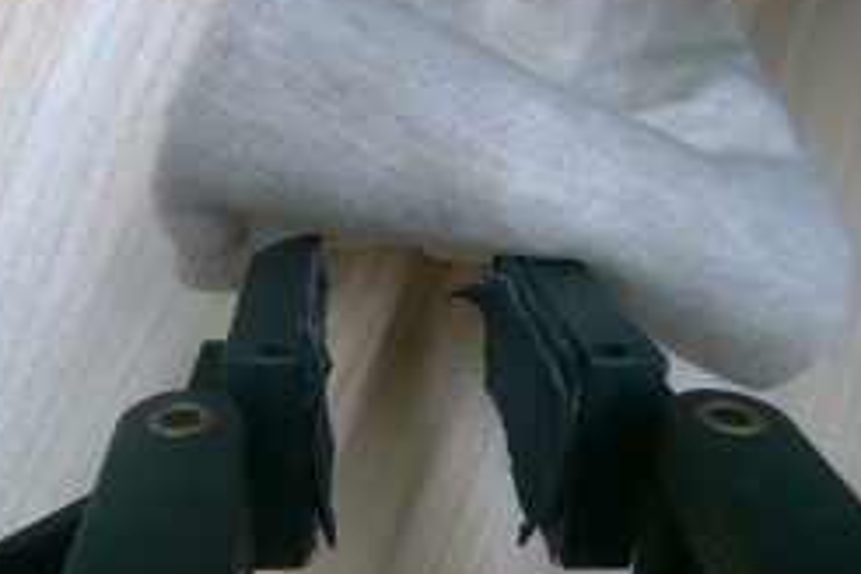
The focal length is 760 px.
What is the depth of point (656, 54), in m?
0.101
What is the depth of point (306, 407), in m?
0.079
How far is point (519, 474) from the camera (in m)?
0.092
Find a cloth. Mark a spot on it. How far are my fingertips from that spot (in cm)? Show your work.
Where the fingertips would meet: at (387, 278), depth ≈ 10.8 cm
Cloth: at (474, 89), depth ≈ 8.3 cm
Ahead = object depth − fingertip depth = 8.3 − 10.8 = -2.5 cm
Right of the fingertips ≈ 0.8 cm
Down from the fingertips ≈ -2.0 cm
Total distance = √(ahead² + right² + down²) = √((-2.5)² + 0.8² + (-2.0)²) = 3.3 cm
